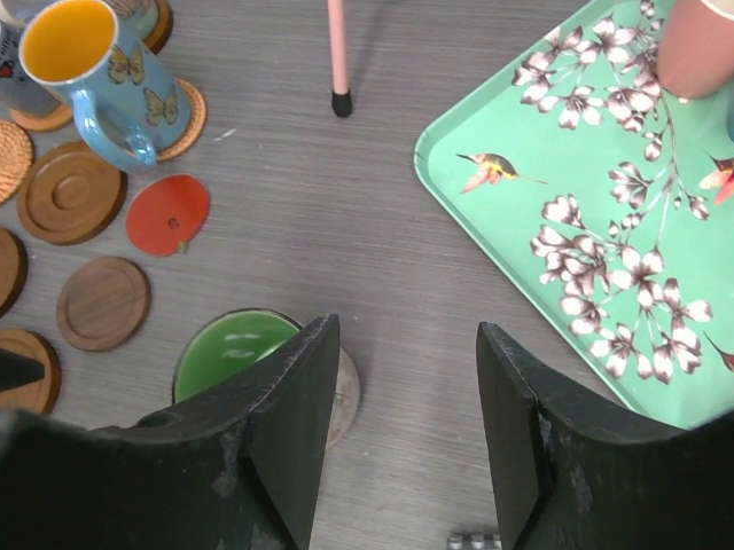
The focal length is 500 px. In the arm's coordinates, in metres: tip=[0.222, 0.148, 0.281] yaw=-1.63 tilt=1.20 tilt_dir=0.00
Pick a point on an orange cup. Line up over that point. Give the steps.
Orange cup: at (719, 31)
Spot straight below the gripper: (453, 398)
Error right in the picture ≈ 0.206 m
Error up in the picture ≈ 0.256 m
Picture right, in the arm's axes = (cos(yaw), sin(yaw)) = (cos(-1.63), sin(-1.63)) = (-0.059, -0.998)
Picture up, in the arm's axes = (-sin(yaw), cos(yaw)) = (0.998, -0.059)
Move = error right × picture right + error up × picture up = 0.206 × (-0.059, -0.998) + 0.256 × (0.998, -0.059) = (0.243, -0.221) m
New position = tip + move = (0.222, 0.148) + (0.243, -0.221) = (0.465, -0.073) m
Length of the move = √(0.243² + (-0.221)²) = 0.328 m
Already lined up (within 0.02 m)? 0.328 ≥ 0.02, so no
